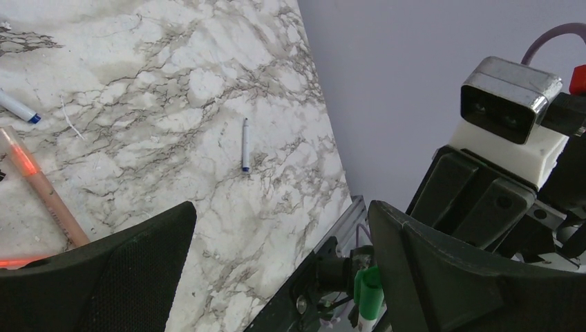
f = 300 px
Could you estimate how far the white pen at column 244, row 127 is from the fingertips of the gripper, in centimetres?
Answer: Approx. 34.3 centimetres
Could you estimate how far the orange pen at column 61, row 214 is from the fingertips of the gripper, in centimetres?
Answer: Approx. 20.9 centimetres
